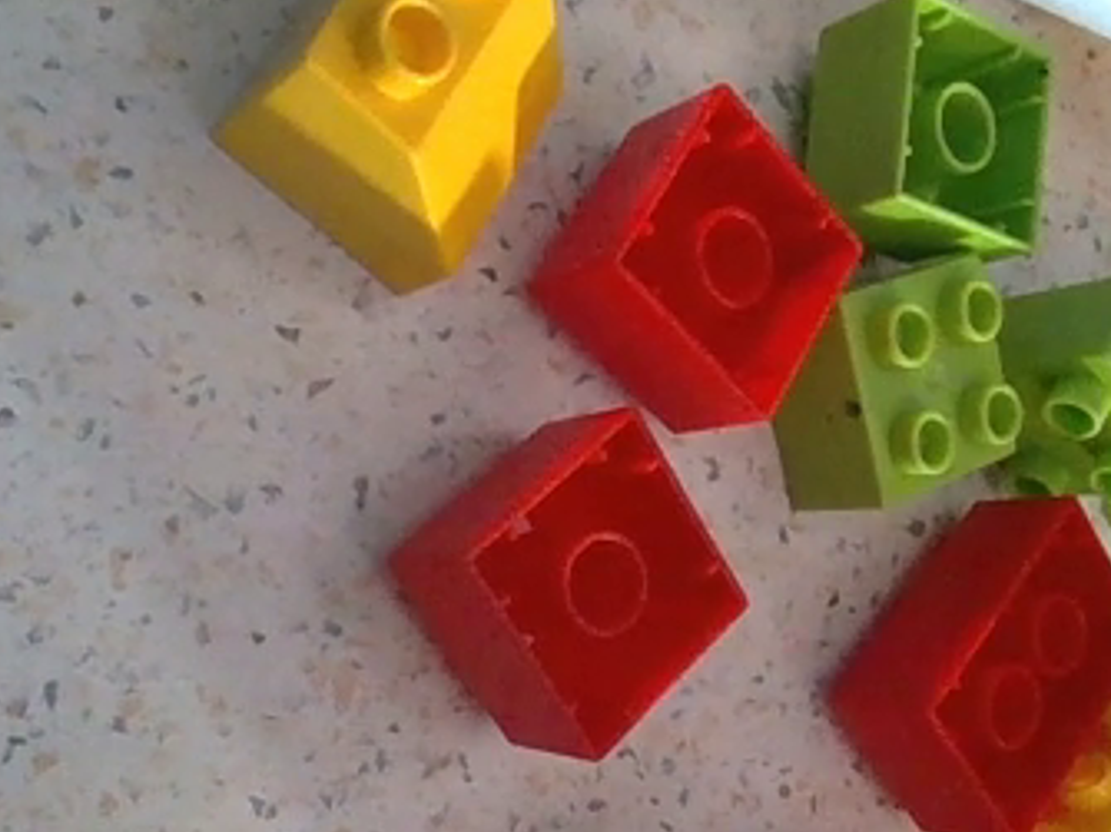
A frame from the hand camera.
<question>Look at the yellow-orange lego at (x=392, y=117): is the red lego at (x=698, y=270) to its left or its right in the photo?
[A] left [B] right</question>
<answer>[B] right</answer>
<question>Is the red lego at (x=698, y=270) too broad to fit between fingers with a 5.1 cm opening?
[A] No [B] Yes</question>
<answer>[A] No</answer>
